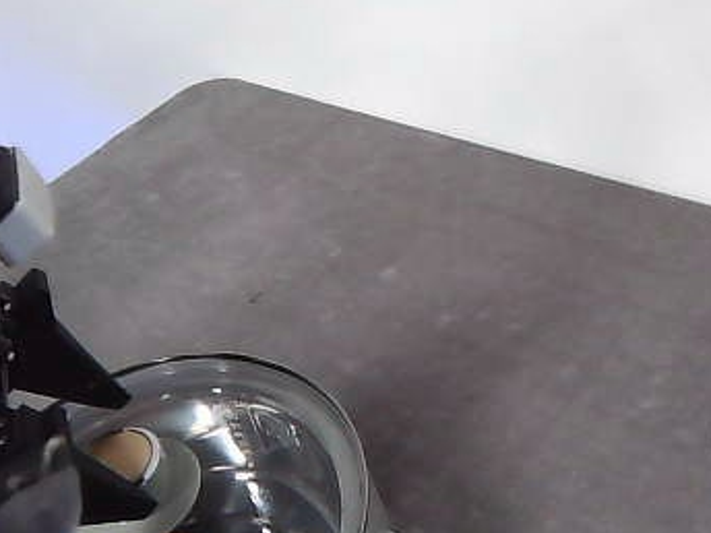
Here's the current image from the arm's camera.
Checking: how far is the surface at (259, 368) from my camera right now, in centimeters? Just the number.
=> 48.3
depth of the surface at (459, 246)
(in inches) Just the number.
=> 30.2
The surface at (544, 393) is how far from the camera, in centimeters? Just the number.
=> 62.8
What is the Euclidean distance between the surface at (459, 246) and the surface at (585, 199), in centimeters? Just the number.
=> 12.3
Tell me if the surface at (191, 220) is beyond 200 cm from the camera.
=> no
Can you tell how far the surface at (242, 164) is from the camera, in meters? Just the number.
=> 0.897
